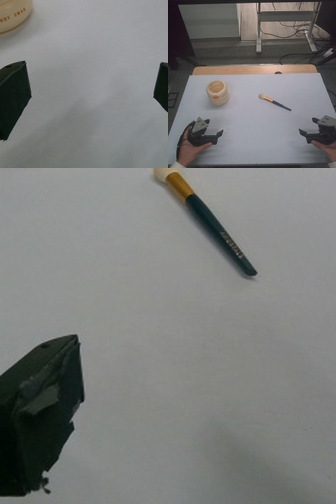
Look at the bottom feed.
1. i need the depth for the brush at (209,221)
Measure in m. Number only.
0.237
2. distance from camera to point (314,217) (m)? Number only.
0.246
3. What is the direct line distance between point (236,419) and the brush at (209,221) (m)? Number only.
0.157
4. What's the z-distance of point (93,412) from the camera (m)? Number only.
0.159
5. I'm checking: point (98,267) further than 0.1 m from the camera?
Yes
